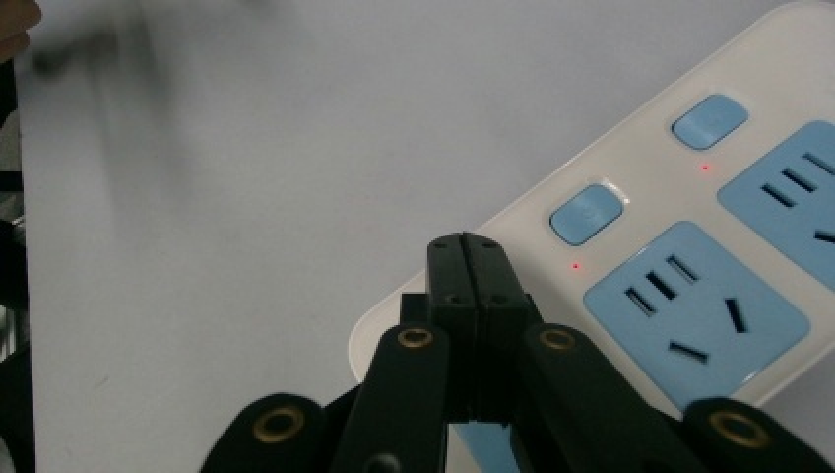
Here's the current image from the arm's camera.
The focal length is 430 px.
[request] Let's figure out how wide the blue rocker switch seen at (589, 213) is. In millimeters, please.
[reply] Maybe 10 mm.
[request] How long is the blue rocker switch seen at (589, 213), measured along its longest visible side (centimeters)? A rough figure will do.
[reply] Roughly 2 cm at its longest.
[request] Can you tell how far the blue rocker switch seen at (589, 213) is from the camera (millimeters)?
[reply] Depth: 113 mm.
